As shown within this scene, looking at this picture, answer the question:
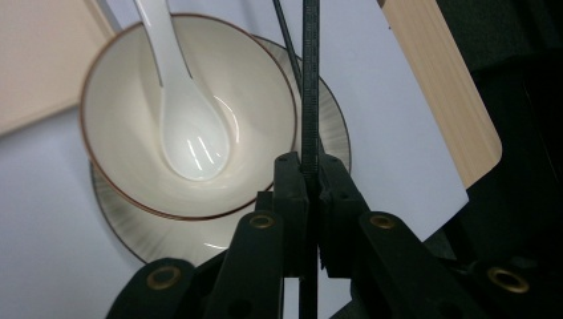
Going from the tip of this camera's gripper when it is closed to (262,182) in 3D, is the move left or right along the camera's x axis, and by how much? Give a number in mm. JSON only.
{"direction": "left", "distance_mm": 20}

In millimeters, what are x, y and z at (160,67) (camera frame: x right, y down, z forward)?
(-70, -53, 167)

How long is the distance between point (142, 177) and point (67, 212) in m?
0.072

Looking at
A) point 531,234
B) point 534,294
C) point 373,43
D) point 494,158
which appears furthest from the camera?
point 531,234

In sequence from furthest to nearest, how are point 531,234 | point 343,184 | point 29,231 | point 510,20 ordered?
point 510,20, point 531,234, point 29,231, point 343,184

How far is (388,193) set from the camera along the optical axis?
0.274m

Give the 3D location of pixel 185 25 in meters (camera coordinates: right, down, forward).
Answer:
(-0.055, -0.076, 0.164)

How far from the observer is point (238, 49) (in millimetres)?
174

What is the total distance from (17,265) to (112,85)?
5.60 inches

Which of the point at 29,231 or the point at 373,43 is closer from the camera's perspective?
the point at 29,231

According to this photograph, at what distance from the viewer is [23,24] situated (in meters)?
0.200

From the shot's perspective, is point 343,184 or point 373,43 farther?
point 373,43

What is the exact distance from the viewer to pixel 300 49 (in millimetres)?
259

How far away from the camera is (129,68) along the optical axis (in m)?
0.163

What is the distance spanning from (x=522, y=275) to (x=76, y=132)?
0.818ft

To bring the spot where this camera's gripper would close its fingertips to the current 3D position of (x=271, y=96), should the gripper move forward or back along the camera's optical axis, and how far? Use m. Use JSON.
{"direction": "forward", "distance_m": 0.069}

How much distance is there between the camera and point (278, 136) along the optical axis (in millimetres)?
184

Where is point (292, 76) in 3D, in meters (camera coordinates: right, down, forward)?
(0.009, -0.063, 0.219)

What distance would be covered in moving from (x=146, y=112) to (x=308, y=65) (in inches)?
5.26

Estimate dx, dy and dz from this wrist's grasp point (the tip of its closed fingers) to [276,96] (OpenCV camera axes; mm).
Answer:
(-11, -45, 66)

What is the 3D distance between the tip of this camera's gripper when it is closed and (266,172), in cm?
7.6

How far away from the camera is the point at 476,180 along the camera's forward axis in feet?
1.075

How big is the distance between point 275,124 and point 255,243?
0.424 feet

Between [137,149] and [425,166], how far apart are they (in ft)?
0.848

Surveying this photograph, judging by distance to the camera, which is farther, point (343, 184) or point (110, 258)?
point (110, 258)

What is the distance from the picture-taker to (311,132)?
9.1cm

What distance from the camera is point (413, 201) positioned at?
28.1 centimetres
